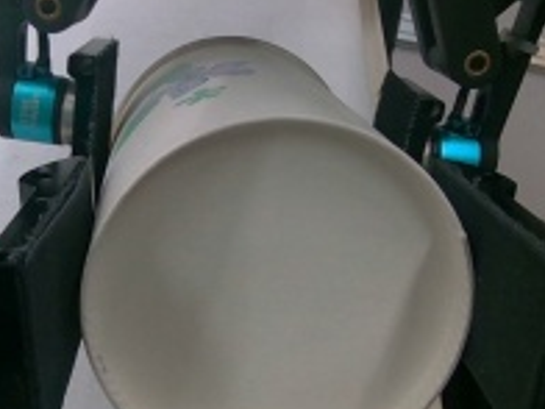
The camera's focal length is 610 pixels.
<question>Estimate the distance from the camera to the cup at (x=271, y=279). Reply in plain English.</question>
<answer>It's 7.9 cm away.</answer>
<question>What is the distance between the surface at (x=176, y=112) and the cup at (x=271, y=279), measured point to point? Reply in plain English.</question>
<answer>roughly 2.8 cm</answer>
<question>Report the depth value at the surface at (x=251, y=59). Reply in plain English.</question>
<answer>I'd say 11.1 cm.</answer>
